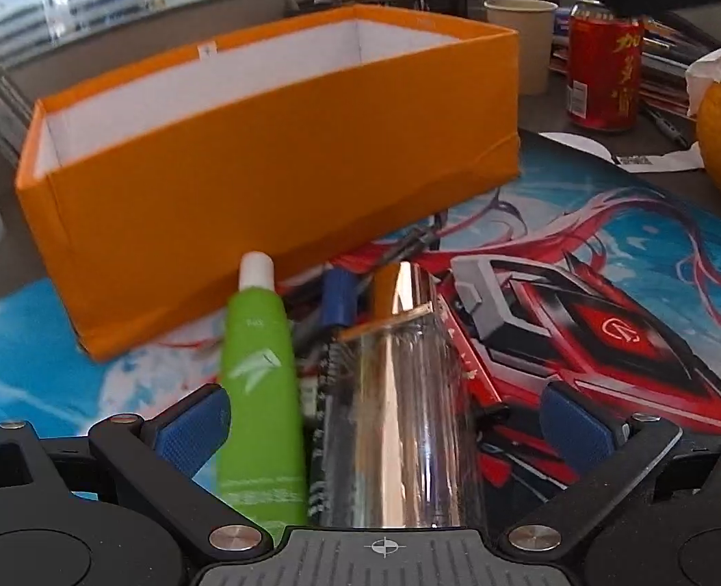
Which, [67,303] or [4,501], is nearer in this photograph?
[4,501]

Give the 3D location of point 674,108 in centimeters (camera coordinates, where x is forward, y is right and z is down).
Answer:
(41.1, 30.8, -17.9)

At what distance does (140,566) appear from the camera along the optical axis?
5.6 centimetres

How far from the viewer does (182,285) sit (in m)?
0.24

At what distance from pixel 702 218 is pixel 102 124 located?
0.43m

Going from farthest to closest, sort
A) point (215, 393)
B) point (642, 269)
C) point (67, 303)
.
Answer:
point (642, 269) > point (67, 303) > point (215, 393)

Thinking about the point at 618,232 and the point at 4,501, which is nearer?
the point at 4,501

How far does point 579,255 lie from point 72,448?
25.3cm

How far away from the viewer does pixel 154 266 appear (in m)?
0.23

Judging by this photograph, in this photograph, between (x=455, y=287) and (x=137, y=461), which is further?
(x=455, y=287)

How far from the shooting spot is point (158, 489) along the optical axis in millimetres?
74

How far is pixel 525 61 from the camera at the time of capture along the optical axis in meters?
0.45

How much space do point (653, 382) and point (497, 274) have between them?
0.10 metres

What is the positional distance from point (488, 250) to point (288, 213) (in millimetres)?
110

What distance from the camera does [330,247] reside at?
27.4cm

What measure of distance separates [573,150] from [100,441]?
0.37 metres

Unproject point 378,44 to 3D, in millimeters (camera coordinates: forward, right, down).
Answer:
(396, 14, -209)

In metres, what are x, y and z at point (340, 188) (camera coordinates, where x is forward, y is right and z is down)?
(0.257, -0.011, -0.053)

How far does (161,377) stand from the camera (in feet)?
0.75

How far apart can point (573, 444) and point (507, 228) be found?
0.20 meters

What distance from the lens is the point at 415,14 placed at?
34.3 centimetres

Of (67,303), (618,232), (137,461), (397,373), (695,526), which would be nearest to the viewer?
(695,526)

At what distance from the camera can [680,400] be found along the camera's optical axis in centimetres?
17.9
